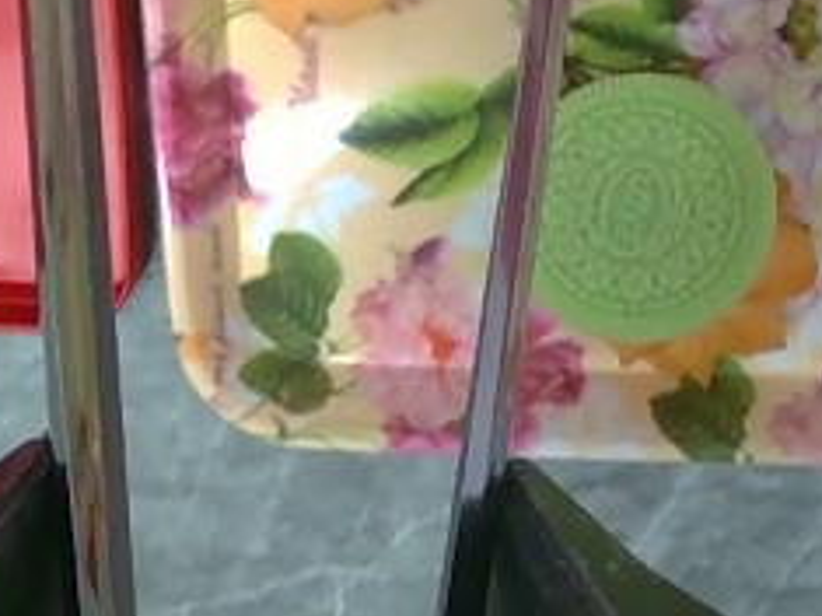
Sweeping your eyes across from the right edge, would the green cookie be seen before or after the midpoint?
before
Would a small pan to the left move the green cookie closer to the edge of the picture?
yes
